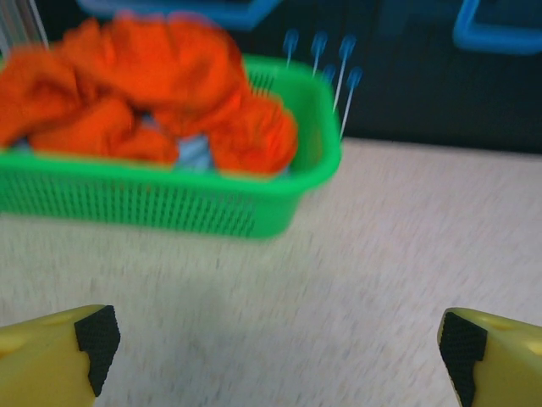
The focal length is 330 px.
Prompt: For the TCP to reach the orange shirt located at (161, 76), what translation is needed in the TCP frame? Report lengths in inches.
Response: 4.0 left / 1.6 up / 9.4 forward

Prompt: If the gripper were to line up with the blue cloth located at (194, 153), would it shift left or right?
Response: left

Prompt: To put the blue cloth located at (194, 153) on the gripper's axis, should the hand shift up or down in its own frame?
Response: down

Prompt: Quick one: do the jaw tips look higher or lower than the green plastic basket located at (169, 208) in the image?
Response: lower

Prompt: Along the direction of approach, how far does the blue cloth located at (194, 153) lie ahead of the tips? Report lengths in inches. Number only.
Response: 9.6

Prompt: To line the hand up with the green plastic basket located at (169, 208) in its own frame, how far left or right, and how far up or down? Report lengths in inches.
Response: 3.5 left / 2.2 down

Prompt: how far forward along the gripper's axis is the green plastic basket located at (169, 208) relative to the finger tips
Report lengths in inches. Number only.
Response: 6.9

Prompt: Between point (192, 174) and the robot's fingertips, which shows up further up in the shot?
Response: point (192, 174)

